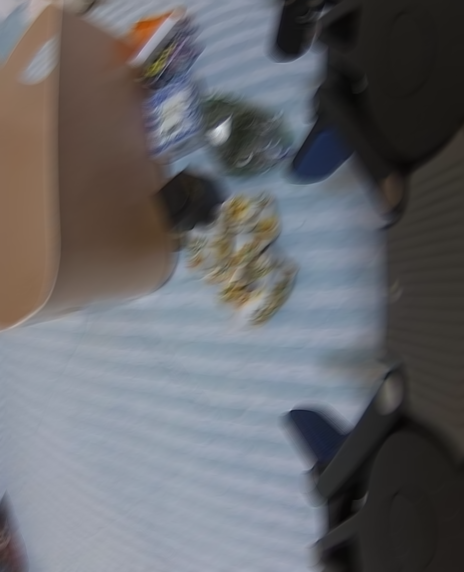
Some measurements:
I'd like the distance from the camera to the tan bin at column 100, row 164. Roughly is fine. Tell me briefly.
Around 8 inches.
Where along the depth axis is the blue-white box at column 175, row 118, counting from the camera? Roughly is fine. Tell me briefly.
Its depth is about 10 inches.
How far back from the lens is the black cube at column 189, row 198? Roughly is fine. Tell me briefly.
The black cube at column 189, row 198 sits about 9 inches away.
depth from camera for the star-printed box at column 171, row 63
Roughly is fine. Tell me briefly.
About 10 inches from the camera.
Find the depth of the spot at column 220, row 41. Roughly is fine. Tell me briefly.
The spot at column 220, row 41 sits about 10 inches away.
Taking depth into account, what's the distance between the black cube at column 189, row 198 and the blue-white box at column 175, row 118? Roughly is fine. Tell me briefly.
About 3 inches apart.
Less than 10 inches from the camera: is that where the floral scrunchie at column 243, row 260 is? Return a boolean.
True
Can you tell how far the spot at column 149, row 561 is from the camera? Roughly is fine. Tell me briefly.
Roughly 11 inches.
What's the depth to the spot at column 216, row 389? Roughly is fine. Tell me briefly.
Its depth is about 10 inches.
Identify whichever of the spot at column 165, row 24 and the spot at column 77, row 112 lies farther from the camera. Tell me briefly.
The spot at column 165, row 24 is further away.
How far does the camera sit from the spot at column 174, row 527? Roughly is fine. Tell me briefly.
The camera is 11 inches from the spot at column 174, row 527.
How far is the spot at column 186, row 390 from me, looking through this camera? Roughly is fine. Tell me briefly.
Somewhere near 10 inches.
